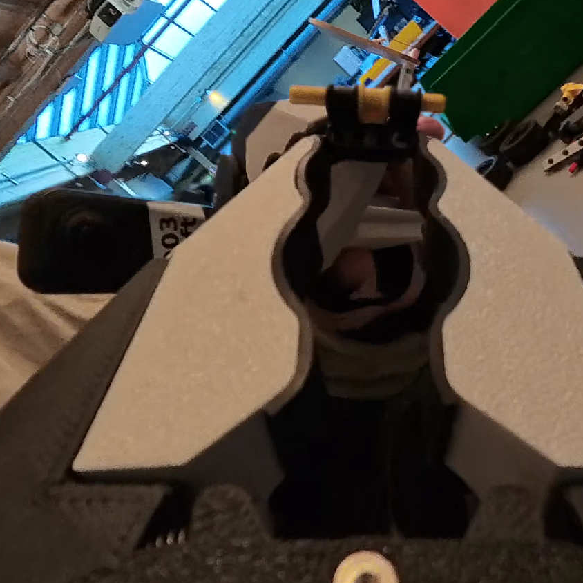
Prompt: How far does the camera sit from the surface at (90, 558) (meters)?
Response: About 0.064 meters.

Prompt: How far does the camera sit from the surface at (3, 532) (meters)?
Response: About 0.067 meters.

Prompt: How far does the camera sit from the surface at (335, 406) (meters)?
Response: About 0.395 meters.

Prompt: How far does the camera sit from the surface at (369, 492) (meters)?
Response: About 0.311 meters.

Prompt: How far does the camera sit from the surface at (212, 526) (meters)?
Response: About 0.064 meters.

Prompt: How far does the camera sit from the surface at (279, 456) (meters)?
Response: About 0.077 meters.

